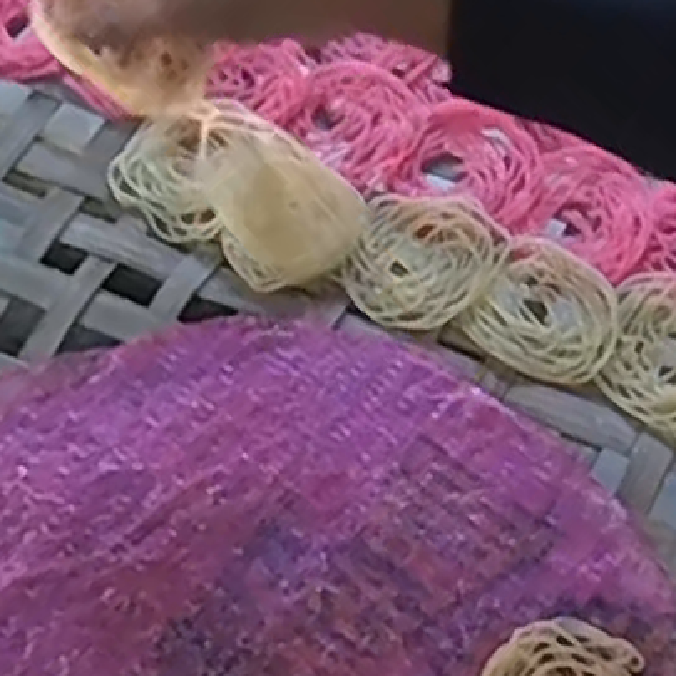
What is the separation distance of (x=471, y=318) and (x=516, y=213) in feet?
0.199

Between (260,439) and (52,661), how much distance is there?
0.392 feet

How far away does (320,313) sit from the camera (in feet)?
1.661

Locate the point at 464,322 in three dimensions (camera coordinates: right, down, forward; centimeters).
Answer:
(5.9, -0.7, 49.7)

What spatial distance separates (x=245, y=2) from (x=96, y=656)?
263mm

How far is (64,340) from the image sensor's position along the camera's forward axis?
1.697ft

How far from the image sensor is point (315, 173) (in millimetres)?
515

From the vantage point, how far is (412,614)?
1.446 feet

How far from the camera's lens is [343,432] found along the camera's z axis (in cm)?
47.7

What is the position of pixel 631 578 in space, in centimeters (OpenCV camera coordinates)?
(12.2, 10.0, 43.3)

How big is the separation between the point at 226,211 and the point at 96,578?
0.560 feet

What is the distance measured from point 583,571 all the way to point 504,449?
63mm

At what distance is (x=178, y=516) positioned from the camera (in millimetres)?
472

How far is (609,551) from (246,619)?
5.98 inches

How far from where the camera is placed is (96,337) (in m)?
0.516

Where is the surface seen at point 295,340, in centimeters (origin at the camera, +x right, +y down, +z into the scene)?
(-1.8, 0.1, 49.6)

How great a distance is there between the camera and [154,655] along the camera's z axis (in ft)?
1.474

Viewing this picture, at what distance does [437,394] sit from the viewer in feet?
1.570
